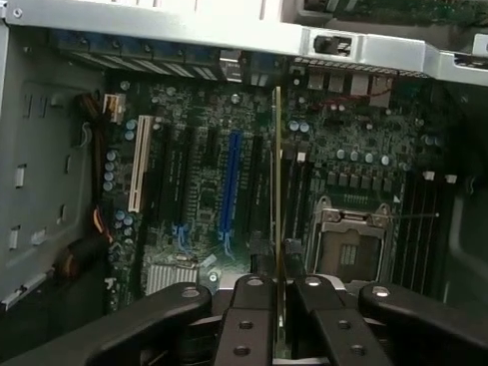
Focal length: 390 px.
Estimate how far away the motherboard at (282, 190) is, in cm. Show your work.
Physical span: about 27.8 cm
Endpoints: (104, 190), (404, 190)
Span in pixels = 404 - 104 = 300 px
Depth = focal length * physical span / span in pixels = 390 * 27.8 / 300 = 36.1 cm
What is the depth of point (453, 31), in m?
0.360
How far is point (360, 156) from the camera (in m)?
0.364
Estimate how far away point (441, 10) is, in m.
0.314
